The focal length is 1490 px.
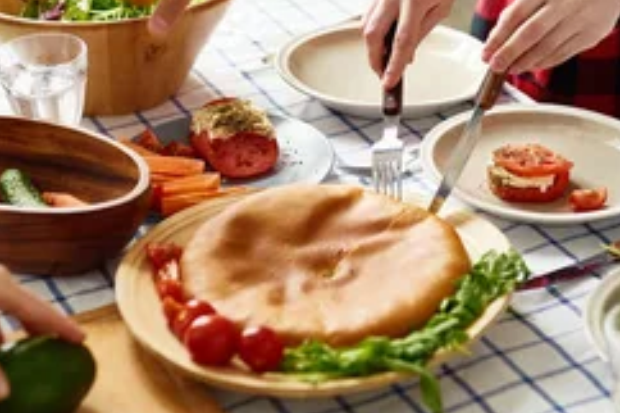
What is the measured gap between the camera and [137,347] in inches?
56.5

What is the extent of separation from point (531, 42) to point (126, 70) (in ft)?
1.70

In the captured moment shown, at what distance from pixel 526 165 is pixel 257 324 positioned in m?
0.43

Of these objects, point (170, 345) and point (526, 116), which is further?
point (526, 116)

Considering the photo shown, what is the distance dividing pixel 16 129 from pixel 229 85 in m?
0.41

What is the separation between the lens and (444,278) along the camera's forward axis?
1.45m

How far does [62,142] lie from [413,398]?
53 cm

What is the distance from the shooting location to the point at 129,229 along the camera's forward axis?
157cm

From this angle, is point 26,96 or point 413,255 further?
point 26,96

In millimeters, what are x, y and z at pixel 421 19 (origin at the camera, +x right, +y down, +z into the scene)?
(136, -228, 1820)

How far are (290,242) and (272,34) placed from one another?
0.68 meters

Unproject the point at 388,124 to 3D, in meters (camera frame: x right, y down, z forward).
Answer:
(0.10, -0.10, 1.83)

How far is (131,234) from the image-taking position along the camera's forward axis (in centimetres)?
158

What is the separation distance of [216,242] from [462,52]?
2.11 feet

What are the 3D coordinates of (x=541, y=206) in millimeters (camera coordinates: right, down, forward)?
(262, 0, 1669)

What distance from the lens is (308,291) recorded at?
4.80ft

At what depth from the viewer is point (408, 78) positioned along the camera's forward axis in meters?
2.01

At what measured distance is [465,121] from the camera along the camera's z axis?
1798 mm

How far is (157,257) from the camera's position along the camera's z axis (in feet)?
4.99

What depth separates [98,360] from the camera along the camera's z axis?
1418 millimetres

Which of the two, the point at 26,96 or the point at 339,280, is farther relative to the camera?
the point at 26,96
